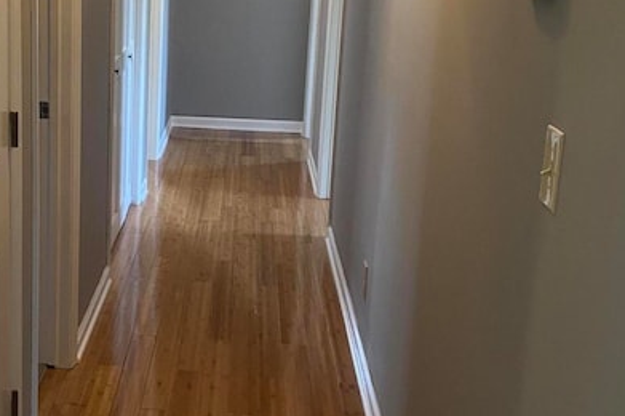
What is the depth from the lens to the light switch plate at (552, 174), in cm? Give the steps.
Edge pixels: (556, 127), (545, 209)
True size across the view ≈ 12.3 cm
Size in the image = √((556 - 545)² + (209 - 127)²) = 83 px
Focal length ≈ 960 px
Distance from the camera = focal length · true size / size in the image = 960 · 12.3 / 83 = 142.3 cm
